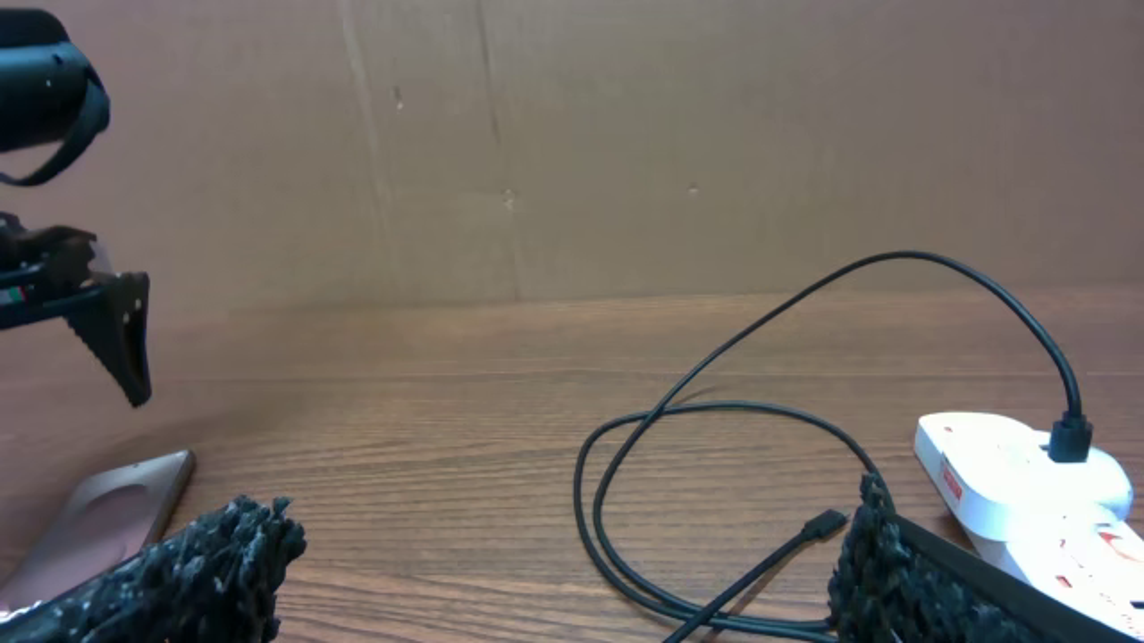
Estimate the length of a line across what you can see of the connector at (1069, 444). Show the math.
Physical size ~ 2.1 cm
Endpoints: (1068, 461), (1073, 416)
Size in the image = sqrt((1073 - 1068)**2 + (461 - 416)**2) = 45 px
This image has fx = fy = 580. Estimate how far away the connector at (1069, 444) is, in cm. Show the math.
Depth = focal length * physical size / size in the image = 580 * 2.1 / 45 = 27.1 cm
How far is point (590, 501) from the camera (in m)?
0.36
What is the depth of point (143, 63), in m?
0.62
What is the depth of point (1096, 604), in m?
0.24
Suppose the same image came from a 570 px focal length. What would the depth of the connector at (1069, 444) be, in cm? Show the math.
Depth = focal length * physical size / size in the image = 570 * 2.1 / 45 = 26.6 cm
